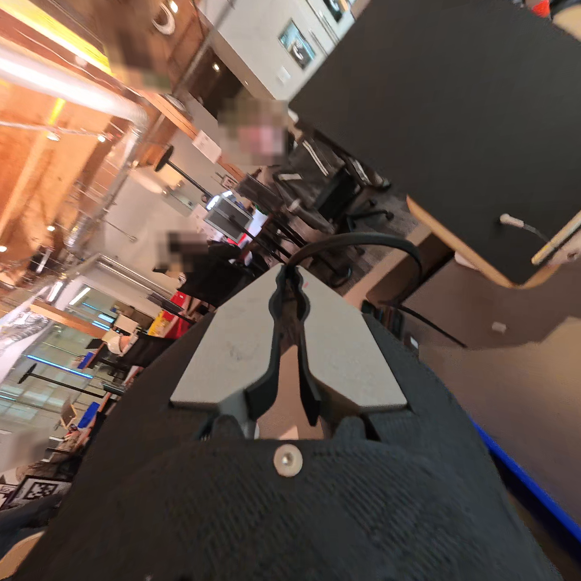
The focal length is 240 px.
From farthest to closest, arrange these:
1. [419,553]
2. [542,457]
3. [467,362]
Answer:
[467,362], [542,457], [419,553]

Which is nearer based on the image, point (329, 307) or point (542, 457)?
point (329, 307)

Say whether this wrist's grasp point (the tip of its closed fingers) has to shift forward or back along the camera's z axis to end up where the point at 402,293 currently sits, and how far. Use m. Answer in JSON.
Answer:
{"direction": "forward", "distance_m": 0.437}

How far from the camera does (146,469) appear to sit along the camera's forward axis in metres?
0.05

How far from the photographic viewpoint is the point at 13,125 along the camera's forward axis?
2.25 meters

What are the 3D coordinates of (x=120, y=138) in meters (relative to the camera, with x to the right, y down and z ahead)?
(-2.999, -2.694, 4.310)

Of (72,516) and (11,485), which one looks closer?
(72,516)

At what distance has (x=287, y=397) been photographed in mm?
710

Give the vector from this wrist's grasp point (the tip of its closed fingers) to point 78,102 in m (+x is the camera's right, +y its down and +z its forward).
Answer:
(-2.105, -1.853, 2.268)

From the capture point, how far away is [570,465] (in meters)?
0.29

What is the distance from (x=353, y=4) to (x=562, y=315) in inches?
151.55

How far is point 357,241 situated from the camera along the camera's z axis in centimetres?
12.1

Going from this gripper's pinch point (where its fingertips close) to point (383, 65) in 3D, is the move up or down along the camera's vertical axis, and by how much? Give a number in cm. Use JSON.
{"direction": "up", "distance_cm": 33.4}

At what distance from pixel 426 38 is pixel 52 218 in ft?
20.34

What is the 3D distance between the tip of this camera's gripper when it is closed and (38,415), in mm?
7515

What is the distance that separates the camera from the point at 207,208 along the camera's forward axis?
2850 mm

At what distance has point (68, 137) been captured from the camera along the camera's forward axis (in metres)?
3.85

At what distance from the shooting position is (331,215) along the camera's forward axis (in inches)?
80.60

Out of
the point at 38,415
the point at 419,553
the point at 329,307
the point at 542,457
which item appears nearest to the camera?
the point at 419,553

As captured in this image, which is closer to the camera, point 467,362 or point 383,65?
point 383,65

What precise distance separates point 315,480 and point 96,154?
6.37 metres

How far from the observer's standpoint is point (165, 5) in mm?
3864

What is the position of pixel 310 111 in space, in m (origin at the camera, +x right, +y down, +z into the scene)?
(0.032, -0.294, 0.401)

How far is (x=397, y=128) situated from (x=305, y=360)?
0.43 meters

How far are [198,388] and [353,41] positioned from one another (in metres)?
0.55

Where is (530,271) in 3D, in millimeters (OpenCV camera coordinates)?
(340, -27, 345)

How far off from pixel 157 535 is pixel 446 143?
47.8 centimetres
